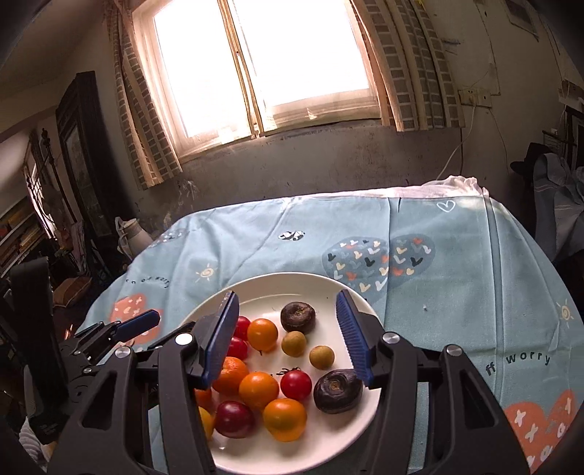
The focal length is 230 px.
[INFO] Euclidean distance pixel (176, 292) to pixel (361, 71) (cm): 99.5
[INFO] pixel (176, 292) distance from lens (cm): 34.4
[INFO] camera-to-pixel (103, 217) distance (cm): 120.2
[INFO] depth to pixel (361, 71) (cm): 70.7
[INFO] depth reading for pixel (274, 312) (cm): 28.5
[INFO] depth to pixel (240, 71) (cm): 76.4
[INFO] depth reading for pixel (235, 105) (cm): 88.2
